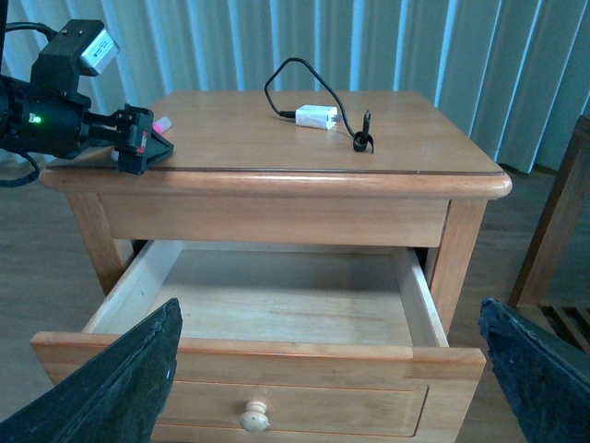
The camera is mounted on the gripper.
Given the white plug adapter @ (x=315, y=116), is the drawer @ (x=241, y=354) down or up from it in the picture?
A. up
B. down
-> B.
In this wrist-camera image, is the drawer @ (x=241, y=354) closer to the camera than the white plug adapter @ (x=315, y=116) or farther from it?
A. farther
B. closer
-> B.
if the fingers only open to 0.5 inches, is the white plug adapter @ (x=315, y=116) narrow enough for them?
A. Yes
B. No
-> B.
